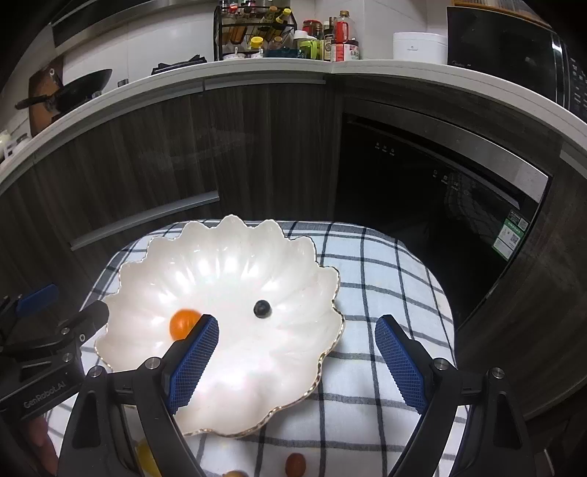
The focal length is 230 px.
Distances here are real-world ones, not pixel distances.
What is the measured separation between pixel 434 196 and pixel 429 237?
0.332 feet

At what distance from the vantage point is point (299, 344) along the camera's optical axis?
0.233 metres

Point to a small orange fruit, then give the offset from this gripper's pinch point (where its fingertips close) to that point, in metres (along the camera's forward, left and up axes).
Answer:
(183, 323), offset (0.086, 0.124, -0.040)

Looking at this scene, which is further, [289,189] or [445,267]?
[289,189]

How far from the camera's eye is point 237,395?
7.55 inches

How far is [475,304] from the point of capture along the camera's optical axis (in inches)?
14.54

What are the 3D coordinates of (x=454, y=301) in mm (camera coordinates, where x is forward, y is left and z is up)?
(434, -372, -116)

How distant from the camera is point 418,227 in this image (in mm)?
495

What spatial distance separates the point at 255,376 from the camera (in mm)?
212

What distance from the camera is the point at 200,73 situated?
0.391 meters

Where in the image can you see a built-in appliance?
[422,184]

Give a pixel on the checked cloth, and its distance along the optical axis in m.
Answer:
(382, 272), 0.326 m

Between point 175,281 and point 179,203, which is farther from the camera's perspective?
point 179,203

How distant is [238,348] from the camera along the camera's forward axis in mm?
237

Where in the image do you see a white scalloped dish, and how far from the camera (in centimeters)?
(228, 250), 32.1 centimeters

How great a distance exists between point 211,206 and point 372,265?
1.757 feet

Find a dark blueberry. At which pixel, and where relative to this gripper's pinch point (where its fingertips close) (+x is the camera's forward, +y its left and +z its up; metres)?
(261, 308), offset (0.135, 0.044, -0.030)

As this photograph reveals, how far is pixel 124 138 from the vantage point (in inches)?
16.38

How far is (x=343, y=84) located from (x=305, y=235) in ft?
1.713

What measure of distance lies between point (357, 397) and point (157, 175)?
2.243 ft

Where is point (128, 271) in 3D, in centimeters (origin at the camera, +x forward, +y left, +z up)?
(24.5, 23.1, -2.5)

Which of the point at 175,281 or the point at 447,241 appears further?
the point at 447,241
